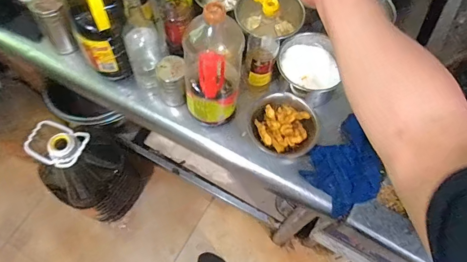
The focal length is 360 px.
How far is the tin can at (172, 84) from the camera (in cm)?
77.1
